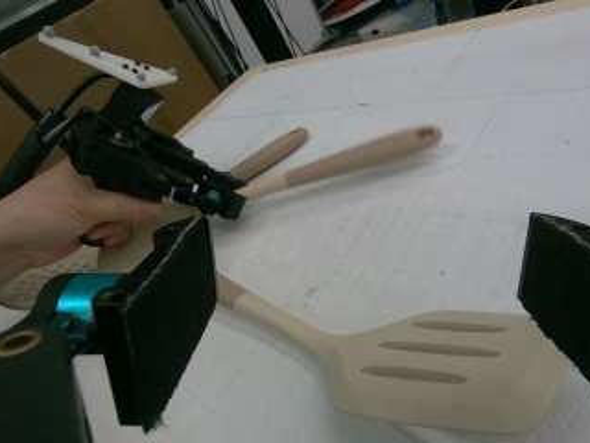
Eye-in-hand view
From where the picture was taken, the spatula located at (437, 368) is about 6.2 inches away.
From where the picture was taken, the spot at pixel (342, 102) is about 17.2 inches away.
From where the picture was taken, the spot at pixel (563, 200) is about 8.2 inches away.
